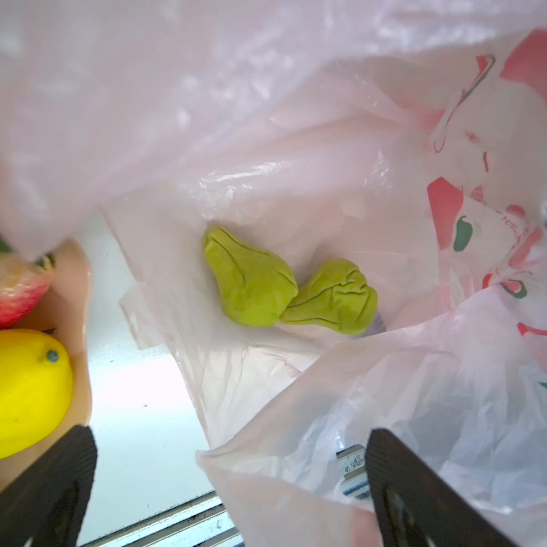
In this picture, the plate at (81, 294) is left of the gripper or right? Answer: left
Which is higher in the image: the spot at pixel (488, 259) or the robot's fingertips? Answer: the spot at pixel (488, 259)
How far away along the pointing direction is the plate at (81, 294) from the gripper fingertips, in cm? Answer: 9.9
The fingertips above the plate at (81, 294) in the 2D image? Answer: no
